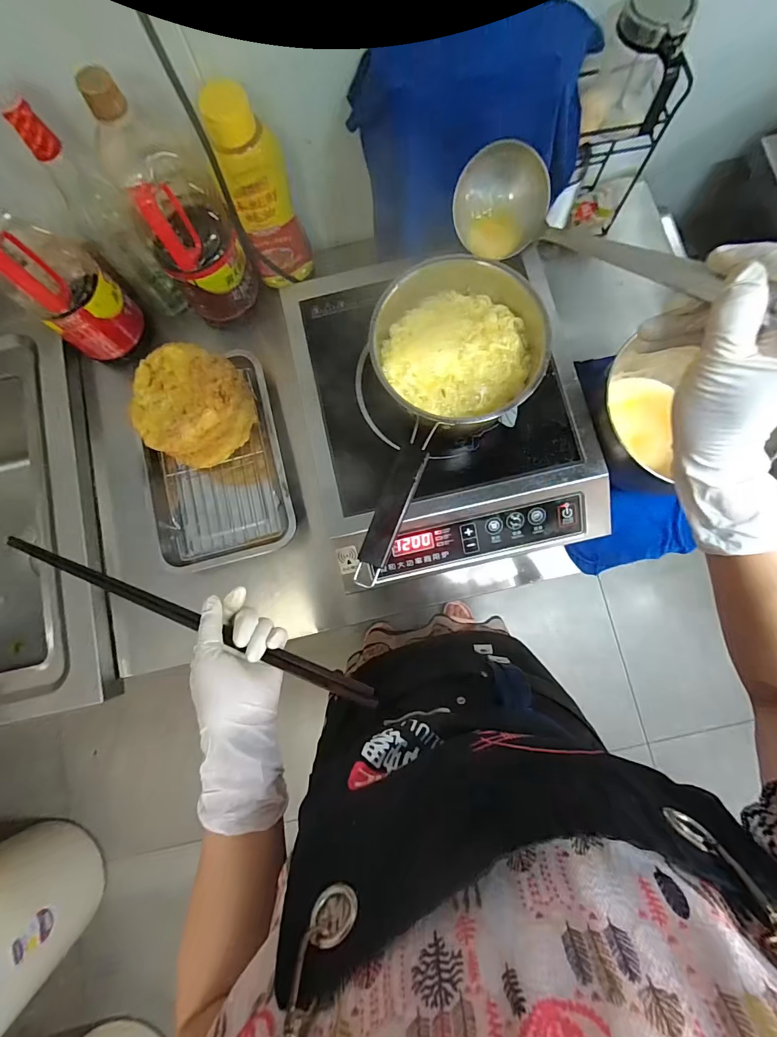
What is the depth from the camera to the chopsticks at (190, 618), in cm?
37.2
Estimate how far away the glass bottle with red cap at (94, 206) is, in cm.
53.7
